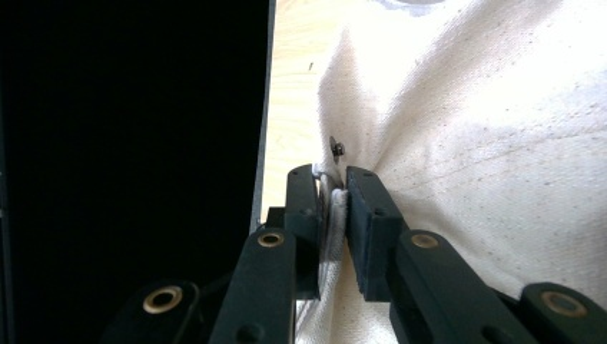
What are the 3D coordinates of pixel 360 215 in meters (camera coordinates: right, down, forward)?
(0.016, 0.012, 0.086)

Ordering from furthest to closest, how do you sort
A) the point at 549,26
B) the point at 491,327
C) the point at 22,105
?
the point at 22,105 > the point at 549,26 > the point at 491,327

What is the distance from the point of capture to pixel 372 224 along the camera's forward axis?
0.257 feet

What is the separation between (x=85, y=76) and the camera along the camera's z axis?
76.2 cm

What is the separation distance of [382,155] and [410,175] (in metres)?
0.020

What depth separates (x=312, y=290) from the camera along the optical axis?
8.6 centimetres

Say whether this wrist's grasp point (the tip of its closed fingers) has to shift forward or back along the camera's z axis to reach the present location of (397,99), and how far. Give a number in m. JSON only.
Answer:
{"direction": "forward", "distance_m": 0.058}

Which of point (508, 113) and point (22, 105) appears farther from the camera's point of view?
point (22, 105)

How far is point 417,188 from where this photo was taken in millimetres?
183

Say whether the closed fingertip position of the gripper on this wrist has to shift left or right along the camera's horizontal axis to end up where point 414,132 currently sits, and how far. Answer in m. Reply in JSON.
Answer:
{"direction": "right", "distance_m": 0.055}

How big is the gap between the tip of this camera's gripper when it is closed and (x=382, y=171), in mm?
81

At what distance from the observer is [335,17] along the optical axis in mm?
472

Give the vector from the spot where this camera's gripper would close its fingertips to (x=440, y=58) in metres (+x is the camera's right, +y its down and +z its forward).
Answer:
(0.064, -0.067, 0.053)

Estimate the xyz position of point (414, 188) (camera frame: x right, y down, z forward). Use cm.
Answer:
(6.6, 1.0, 18.3)

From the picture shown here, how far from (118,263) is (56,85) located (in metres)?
0.489

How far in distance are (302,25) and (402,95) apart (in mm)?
412

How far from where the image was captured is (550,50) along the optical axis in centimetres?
16.0

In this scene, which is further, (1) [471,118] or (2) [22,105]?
(2) [22,105]

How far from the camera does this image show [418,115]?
0.177 m

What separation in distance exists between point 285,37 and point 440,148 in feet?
1.489

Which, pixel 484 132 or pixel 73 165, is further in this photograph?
pixel 73 165

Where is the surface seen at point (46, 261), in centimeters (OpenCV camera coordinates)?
(-65.4, 22.9, 78.7)

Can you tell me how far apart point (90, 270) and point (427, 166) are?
3.175 ft

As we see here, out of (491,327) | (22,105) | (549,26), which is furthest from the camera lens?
(22,105)

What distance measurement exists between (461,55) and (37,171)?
925mm

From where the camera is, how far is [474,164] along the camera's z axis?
0.178m

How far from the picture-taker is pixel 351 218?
0.310ft
